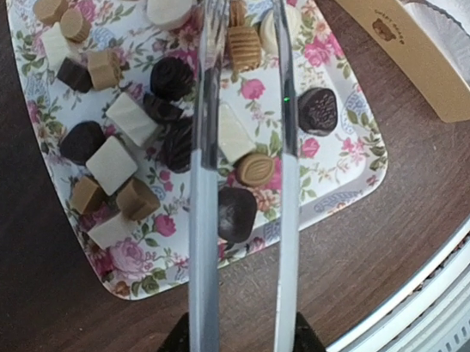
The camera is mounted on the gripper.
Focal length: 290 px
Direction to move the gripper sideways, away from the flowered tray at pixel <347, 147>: left.
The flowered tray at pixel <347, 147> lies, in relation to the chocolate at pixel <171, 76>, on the right side of it in the image.
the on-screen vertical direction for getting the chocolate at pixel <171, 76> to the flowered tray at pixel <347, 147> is down
